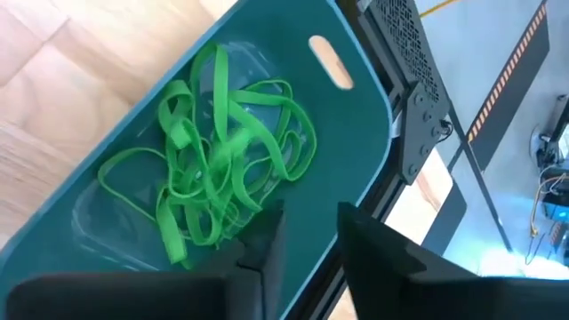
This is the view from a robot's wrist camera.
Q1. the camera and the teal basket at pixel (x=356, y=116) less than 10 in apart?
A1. yes

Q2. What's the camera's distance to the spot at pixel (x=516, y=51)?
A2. 91.7 in

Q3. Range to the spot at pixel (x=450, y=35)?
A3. 69.9 in

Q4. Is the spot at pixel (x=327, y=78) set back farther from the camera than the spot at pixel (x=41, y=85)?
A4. yes

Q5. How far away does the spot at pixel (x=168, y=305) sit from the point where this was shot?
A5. 1.4 in

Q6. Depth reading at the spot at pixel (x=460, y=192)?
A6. 86.5 in

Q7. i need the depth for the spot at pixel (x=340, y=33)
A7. 4.9 in

